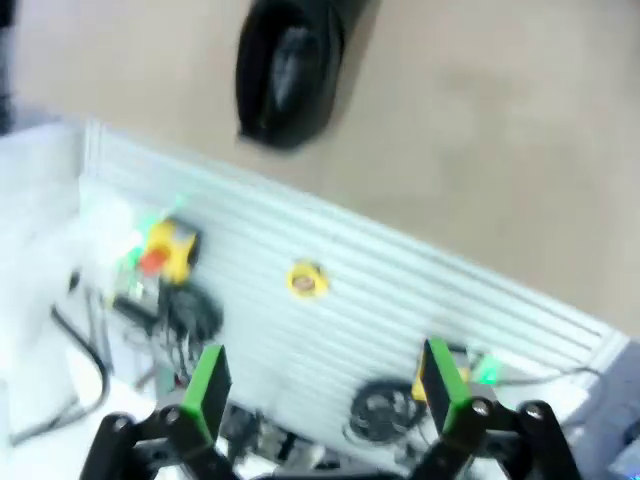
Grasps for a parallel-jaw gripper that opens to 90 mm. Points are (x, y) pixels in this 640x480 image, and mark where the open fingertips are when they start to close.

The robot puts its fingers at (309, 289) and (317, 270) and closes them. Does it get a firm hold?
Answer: No

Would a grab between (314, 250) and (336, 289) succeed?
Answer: No

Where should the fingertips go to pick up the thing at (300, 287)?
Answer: [[287, 262], [332, 292]]

